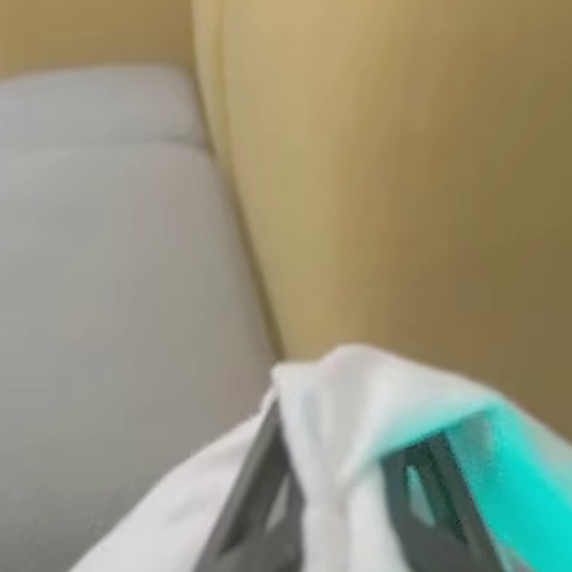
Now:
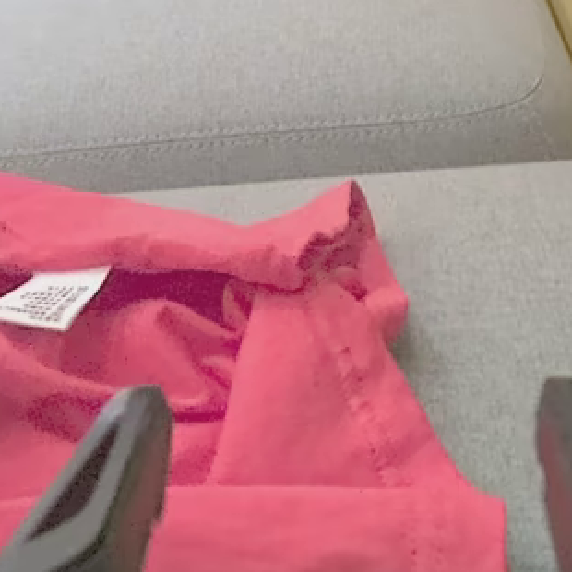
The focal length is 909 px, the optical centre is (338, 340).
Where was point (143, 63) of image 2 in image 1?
out of view
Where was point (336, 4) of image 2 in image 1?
[58, 388]
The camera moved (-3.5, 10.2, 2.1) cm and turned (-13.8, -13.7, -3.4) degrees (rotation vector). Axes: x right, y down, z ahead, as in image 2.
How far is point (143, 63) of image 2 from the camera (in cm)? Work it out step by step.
Match in image 1: out of view, so can't triangulate
Depth by eye ≈ 58.7 cm
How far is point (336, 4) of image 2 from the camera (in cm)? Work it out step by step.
Match in image 1: (58, 388)
Lens distortion: small
Without the rotation = (58, 388) rotated by (13.8, 13.7, 3.4) degrees = (286, 159)
Shift in y = 159 − 4 = 155 px
Pixels from centre = 159 − 340 = -181 px
Depth = (focal length × move down − pixels from centre × move ahead) ÷ shift = (909 × 10.2 − (-181) × 2.1) ÷ 155 = (9271.8 − (-380.1)) ÷ 155 = 9651.9 ÷ 155 = 62.3 cm
